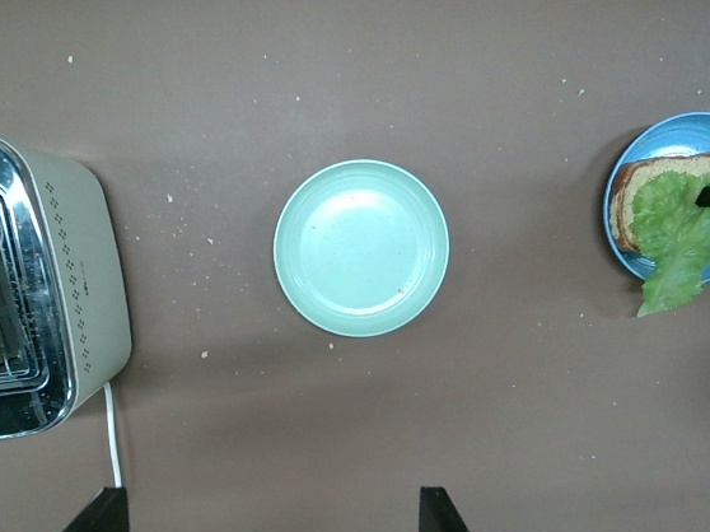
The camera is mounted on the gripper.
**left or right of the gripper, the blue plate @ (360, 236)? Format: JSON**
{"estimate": "right"}

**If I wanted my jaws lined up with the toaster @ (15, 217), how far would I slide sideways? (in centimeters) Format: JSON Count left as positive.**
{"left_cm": 21.5}

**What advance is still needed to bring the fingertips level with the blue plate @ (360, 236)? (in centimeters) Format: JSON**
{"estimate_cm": 41.6}

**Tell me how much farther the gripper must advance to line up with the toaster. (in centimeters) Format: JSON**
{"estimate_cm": 22.4}

